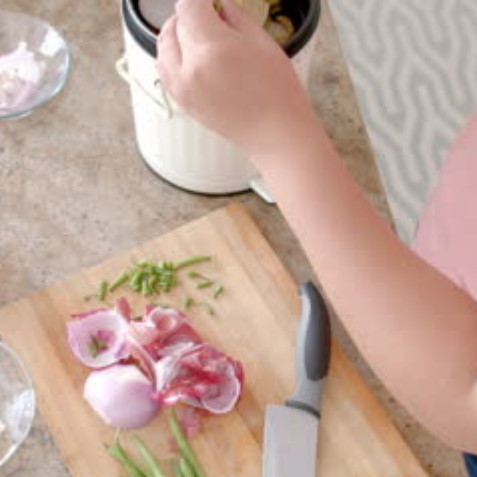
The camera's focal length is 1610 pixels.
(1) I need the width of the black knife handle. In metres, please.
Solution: 0.03 m.
